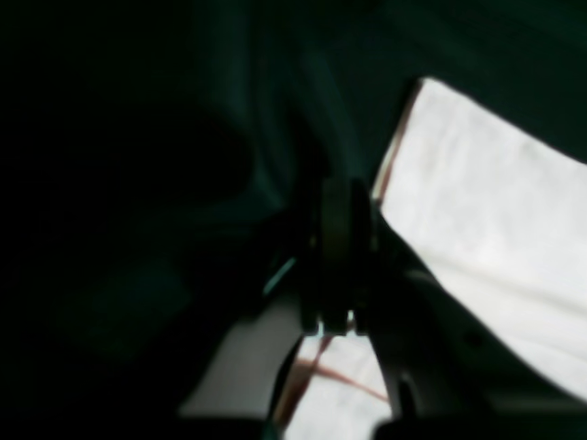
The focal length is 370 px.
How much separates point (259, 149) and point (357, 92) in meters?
0.059

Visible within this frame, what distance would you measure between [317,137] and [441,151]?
0.219 ft

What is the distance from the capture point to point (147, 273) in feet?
0.595

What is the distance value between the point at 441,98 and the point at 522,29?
0.061m

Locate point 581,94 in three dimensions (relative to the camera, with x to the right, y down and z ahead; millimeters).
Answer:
(161, -71, 189)

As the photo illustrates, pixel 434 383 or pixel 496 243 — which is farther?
pixel 496 243

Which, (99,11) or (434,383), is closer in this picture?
(434,383)

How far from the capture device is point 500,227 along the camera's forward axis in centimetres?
19.0

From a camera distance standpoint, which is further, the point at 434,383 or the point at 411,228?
the point at 411,228

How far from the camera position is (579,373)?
0.190 m

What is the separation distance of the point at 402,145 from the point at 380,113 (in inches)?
0.79

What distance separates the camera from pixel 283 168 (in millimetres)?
184

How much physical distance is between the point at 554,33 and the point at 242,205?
19.4 centimetres

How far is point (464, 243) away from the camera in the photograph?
0.191 metres

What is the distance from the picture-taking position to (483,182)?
0.624 feet

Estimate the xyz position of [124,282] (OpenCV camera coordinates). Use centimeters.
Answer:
(-7.7, 2.9, 18.1)

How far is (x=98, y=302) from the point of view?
0.180 metres

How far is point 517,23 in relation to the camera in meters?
0.189

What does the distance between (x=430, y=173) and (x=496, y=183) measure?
0.123 ft

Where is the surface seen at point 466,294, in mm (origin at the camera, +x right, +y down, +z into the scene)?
(94, 40, 191)

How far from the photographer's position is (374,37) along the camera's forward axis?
7.35 inches
